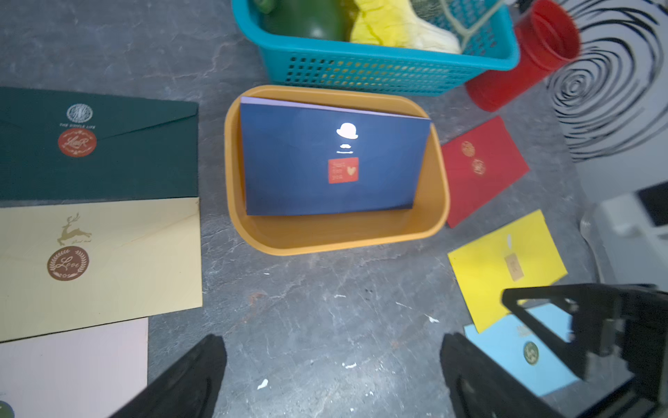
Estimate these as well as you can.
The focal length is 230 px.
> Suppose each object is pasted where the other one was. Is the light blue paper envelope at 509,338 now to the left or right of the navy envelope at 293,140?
left
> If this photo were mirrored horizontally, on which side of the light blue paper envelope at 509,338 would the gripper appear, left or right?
right
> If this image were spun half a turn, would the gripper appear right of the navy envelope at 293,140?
no
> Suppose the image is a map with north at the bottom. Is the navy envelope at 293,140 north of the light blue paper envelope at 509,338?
no
